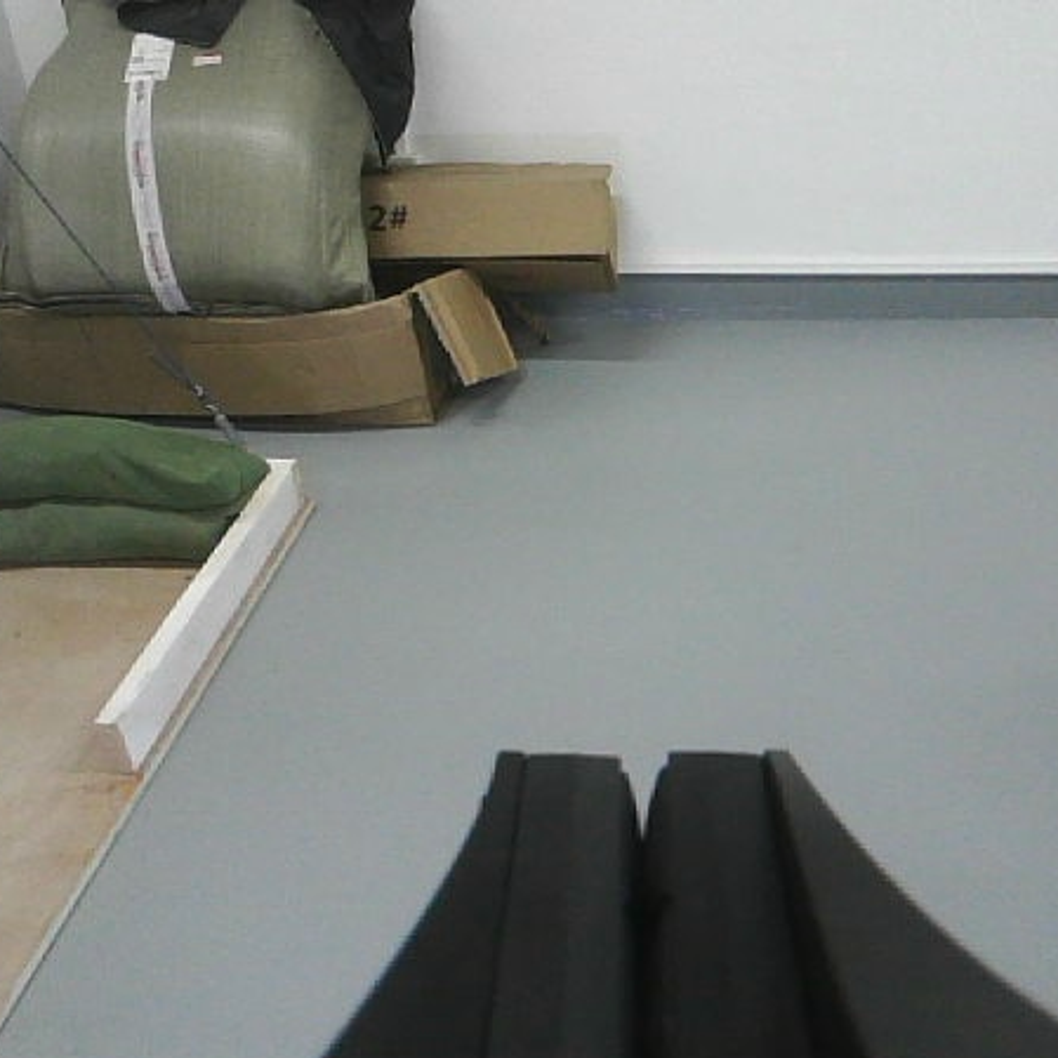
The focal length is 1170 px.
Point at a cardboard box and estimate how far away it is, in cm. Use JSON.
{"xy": [526, 225], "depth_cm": 229.7}
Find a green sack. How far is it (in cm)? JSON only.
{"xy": [38, 458], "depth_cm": 176.1}
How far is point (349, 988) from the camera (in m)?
1.168
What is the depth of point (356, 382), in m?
2.164
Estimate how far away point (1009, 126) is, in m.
2.410
